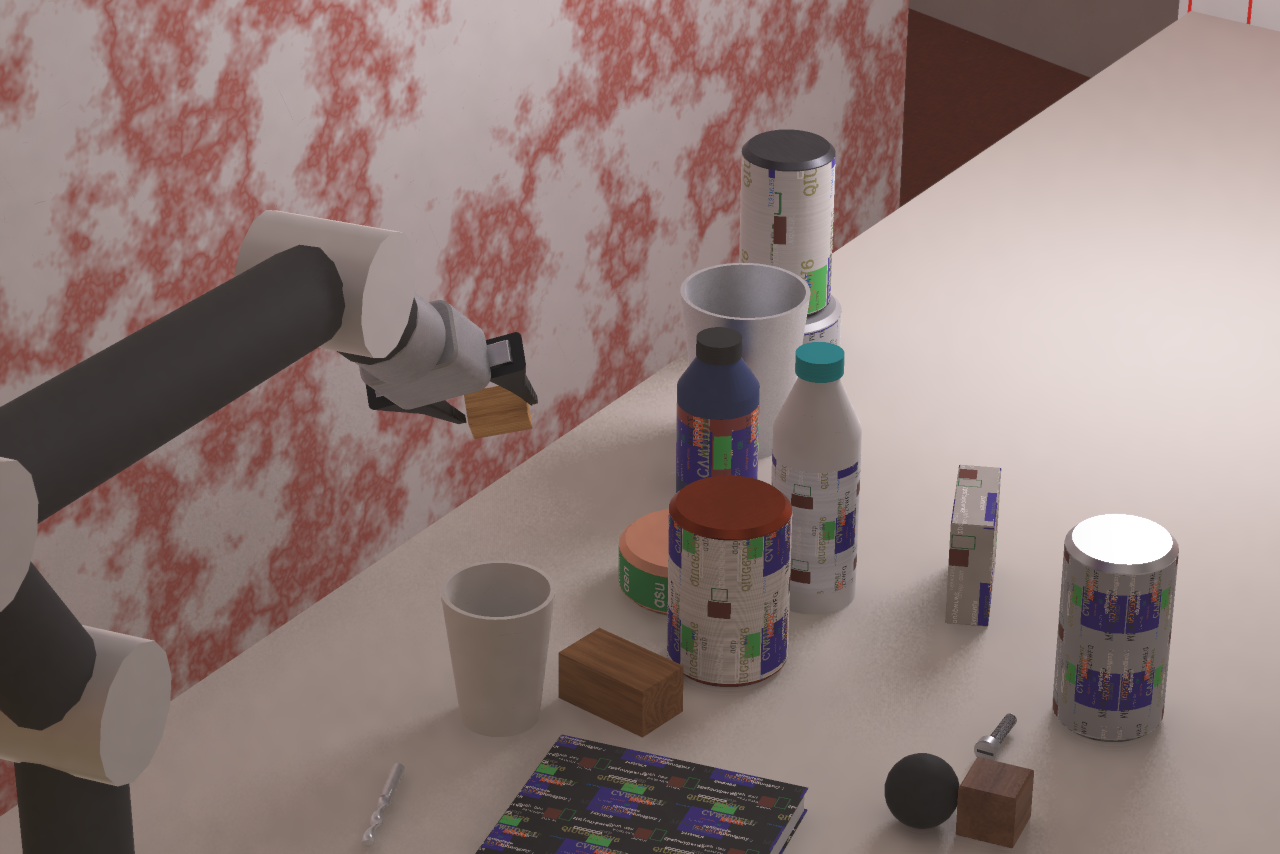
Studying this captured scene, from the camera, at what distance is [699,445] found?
2238 mm

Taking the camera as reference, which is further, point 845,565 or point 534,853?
point 845,565

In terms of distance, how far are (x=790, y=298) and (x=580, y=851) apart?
55.4 cm

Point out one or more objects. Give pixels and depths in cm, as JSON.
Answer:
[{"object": "bottle", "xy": [717, 411], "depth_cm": 222.3}, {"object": "can", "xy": [1114, 627], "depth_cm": 197.6}]

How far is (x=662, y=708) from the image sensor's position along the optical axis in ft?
6.647

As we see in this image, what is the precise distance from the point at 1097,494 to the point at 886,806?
400mm

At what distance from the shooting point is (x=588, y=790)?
1.942 metres

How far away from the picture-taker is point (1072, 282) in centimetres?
256.5

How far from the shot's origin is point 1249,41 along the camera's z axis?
2.993m

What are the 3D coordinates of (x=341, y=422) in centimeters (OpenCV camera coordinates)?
(-23.2, -0.3, 265.2)

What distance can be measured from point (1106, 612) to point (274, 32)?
812 mm

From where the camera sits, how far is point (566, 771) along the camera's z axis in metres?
1.959

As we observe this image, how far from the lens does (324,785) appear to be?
197.3 cm

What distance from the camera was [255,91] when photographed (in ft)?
8.031

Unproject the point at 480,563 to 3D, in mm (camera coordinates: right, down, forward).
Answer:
(-94, 81, 2024)

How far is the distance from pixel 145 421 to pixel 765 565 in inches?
19.21

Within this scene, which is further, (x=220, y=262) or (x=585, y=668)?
(x=220, y=262)

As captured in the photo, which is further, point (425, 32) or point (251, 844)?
point (425, 32)
